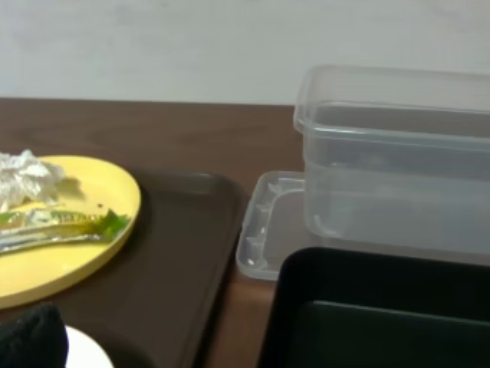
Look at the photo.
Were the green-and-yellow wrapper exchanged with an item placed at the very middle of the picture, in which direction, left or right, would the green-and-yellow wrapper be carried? right
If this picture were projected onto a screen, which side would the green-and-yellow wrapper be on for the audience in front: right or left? left
